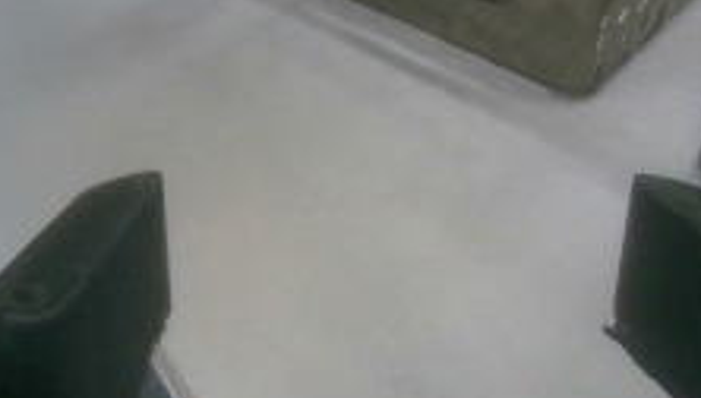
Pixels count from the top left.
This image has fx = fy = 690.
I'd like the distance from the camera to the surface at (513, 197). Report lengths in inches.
9.3 in
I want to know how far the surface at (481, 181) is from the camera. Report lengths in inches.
9.5 in
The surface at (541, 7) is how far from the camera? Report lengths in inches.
9.6 in
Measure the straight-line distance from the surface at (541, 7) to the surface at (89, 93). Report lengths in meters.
0.194 m
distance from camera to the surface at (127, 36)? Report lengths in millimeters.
327 mm
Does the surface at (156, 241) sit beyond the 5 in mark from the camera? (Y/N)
N
